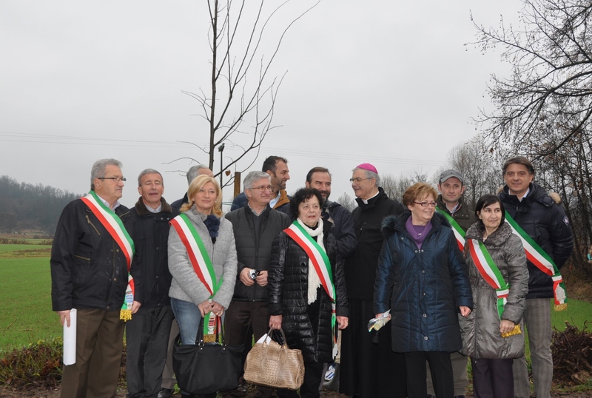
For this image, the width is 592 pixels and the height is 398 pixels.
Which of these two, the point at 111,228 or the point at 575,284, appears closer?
the point at 111,228

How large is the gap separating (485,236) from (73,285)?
3.41 m

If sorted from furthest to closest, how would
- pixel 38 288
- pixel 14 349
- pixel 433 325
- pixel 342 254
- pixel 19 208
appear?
pixel 19 208
pixel 38 288
pixel 14 349
pixel 342 254
pixel 433 325

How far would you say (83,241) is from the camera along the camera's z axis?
4.00 metres

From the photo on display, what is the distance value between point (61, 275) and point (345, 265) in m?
2.59

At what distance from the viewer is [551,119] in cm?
1239

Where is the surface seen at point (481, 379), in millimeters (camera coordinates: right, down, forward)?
(1499, 1458, 3934)

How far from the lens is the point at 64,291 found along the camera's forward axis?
150 inches

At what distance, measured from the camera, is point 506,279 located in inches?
154

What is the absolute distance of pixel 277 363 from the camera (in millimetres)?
4008

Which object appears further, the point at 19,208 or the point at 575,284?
the point at 19,208

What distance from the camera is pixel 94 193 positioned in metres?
4.21

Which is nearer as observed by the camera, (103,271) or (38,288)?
(103,271)

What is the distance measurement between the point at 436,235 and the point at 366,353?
1.46 m

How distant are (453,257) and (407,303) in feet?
1.76

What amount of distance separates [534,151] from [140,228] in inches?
449

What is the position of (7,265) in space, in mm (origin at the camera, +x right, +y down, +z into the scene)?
(-18504, 4252, 31219)

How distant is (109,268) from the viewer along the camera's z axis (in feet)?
13.3

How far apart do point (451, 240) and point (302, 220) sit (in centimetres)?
130

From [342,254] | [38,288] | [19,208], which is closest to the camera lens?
[342,254]

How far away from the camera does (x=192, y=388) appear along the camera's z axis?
394 cm

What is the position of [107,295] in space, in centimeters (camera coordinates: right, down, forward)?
(-157, 80, 404)

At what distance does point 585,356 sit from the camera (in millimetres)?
6027
